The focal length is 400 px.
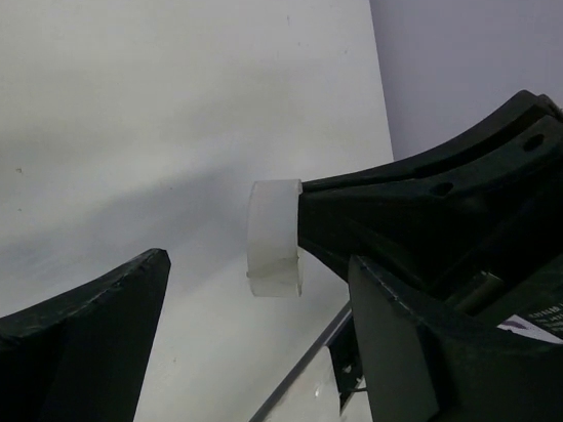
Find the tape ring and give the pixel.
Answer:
(273, 237)

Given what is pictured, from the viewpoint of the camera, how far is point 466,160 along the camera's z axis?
0.547 feet

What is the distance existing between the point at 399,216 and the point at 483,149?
43 mm

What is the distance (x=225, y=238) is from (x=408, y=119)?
1.647 feet

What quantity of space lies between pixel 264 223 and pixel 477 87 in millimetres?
620

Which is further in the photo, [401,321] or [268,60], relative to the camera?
[268,60]

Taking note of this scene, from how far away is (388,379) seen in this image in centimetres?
10.1

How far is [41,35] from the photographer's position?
0.24 meters

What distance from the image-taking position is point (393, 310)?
97mm

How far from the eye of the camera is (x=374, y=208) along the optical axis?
170 mm

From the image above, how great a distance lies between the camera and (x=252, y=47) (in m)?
0.41

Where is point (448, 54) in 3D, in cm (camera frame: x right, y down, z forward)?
(27.3, -25.6, 66.4)

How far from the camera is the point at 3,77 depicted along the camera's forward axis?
0.724ft

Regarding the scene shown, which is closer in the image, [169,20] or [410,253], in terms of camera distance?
[410,253]

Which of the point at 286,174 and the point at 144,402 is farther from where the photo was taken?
the point at 286,174

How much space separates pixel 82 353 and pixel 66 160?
0.644ft

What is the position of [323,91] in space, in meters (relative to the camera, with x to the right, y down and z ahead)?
(0.054, -0.154, 0.524)

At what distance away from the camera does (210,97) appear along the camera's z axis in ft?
1.16
